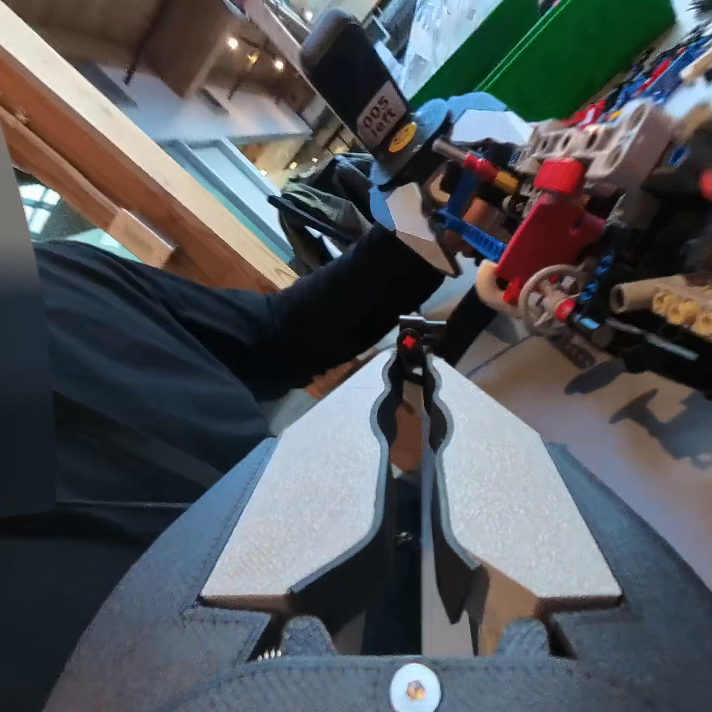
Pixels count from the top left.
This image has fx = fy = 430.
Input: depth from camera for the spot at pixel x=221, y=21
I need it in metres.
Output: It's about 5.025 m away.
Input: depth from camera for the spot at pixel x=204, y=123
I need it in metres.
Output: It's about 5.347 m away.
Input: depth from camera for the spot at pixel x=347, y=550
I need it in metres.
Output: It's about 0.068 m away.
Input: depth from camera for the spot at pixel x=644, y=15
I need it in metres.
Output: It's about 0.503 m away.
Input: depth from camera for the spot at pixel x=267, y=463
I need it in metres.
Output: It's about 0.090 m away.
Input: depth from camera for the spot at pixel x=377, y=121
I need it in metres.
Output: It's about 0.335 m away.
